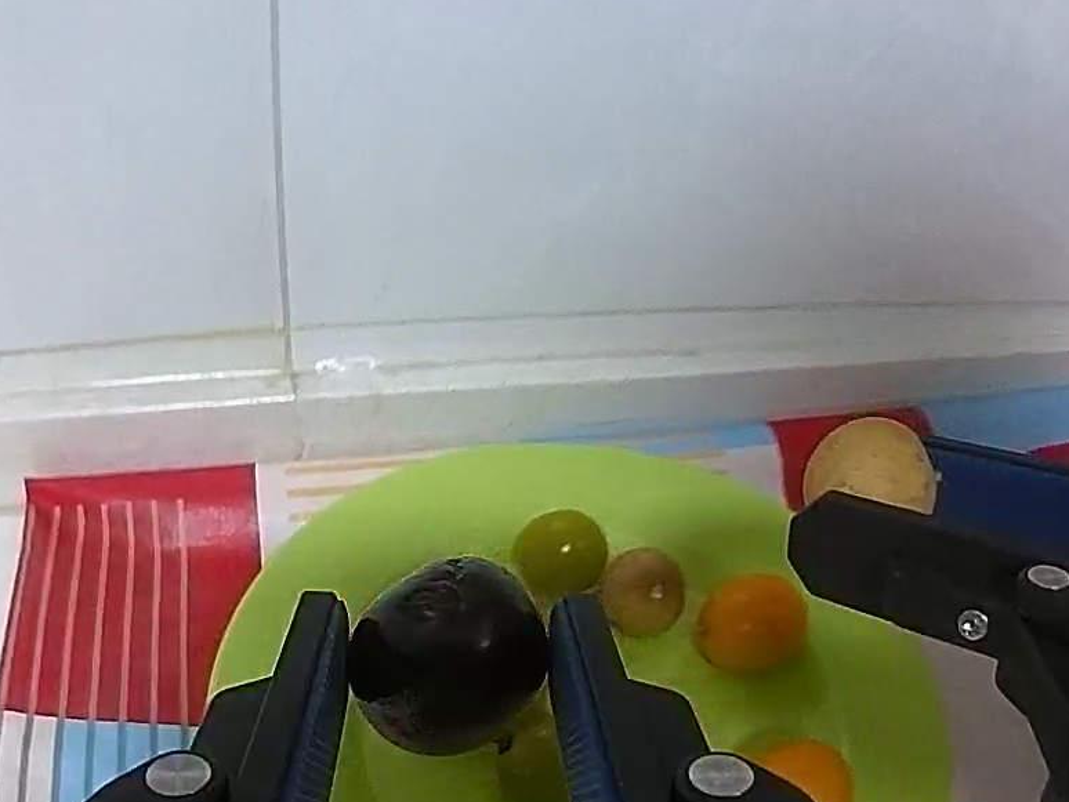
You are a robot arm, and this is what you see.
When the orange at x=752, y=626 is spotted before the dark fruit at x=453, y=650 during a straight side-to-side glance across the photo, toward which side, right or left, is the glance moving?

left

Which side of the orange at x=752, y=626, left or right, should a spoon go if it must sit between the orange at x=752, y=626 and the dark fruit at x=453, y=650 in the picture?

left

